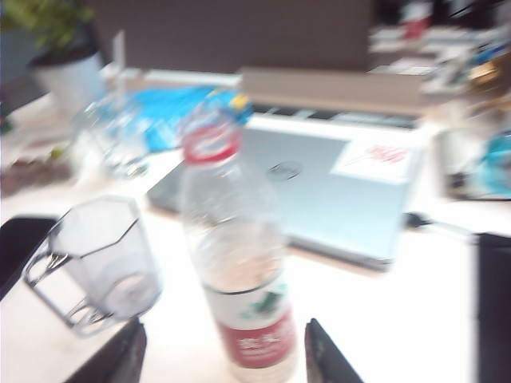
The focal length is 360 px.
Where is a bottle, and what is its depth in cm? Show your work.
Position in the image: (235, 238)
Opposite edges: (191, 256), (280, 234)
Size in the image = √((280 − 191)² + (256 − 234)²) = 92 px
Actual size ≈ 5.5 cm
Distance from the camera = focal length × actual size / size in the image = 360 × 5.5 / 92 = 21.5 cm
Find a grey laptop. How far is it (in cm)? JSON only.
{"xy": [345, 217], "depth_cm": 40.6}
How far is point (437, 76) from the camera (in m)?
0.745
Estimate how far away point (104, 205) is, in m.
0.352
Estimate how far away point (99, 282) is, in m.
0.311
